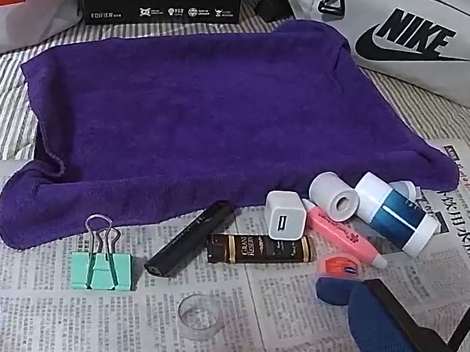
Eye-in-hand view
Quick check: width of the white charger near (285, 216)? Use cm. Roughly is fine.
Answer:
I'd say 3 centimeters.
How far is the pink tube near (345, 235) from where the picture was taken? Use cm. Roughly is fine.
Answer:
It's 30 centimeters away.
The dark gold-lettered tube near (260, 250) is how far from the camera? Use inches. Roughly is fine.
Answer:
Estimated at 12 inches.
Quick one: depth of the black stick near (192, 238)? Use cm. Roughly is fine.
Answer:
I'd estimate 29 centimeters.
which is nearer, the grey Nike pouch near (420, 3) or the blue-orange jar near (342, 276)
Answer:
The blue-orange jar is closest.
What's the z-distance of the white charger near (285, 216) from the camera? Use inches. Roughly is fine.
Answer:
About 11 inches.
